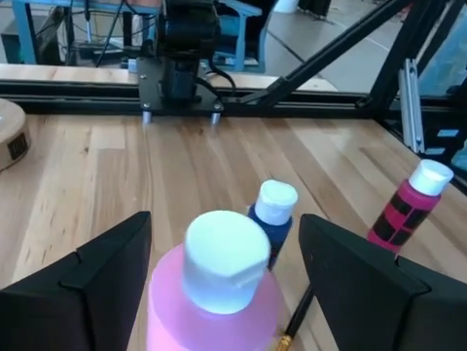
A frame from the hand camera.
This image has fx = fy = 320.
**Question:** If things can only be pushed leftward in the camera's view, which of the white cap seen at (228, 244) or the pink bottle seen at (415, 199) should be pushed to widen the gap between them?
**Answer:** The white cap

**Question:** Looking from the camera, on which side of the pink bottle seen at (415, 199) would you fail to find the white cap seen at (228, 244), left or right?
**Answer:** Right

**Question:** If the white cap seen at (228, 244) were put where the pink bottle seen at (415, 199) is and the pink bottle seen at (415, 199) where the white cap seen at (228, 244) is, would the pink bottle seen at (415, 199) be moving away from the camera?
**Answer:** No

